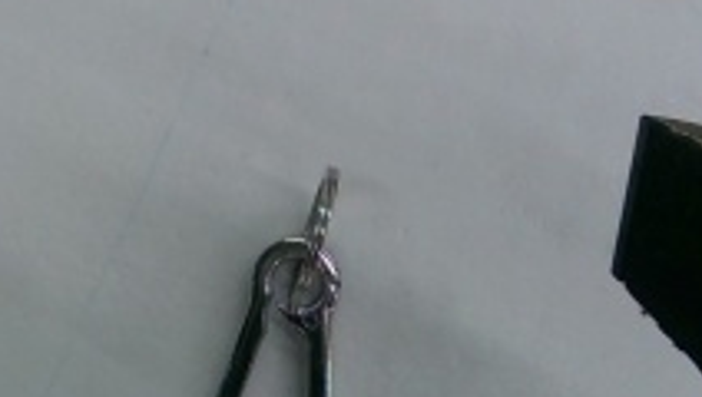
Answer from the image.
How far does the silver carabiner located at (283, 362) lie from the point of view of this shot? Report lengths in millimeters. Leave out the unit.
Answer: 153
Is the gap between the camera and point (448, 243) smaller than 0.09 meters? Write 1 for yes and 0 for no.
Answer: 0
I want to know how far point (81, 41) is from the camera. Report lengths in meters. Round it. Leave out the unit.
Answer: 0.17
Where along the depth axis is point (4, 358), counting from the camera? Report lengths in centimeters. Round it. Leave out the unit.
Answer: 15
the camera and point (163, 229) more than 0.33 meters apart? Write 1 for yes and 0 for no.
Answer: 0
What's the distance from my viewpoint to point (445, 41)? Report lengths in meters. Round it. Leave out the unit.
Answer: 0.17
